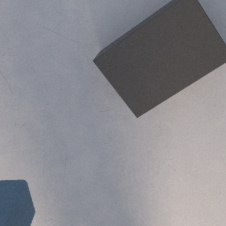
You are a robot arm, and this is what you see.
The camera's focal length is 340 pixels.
How far away along the pointing direction is the box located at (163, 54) from the gripper fingertips?
A) 69.8 centimeters B) 8.4 centimeters C) 34.5 centimeters D) 17.0 centimeters
D
Is the box on the gripper's line, within 4 centimeters?
A) Yes B) No
A
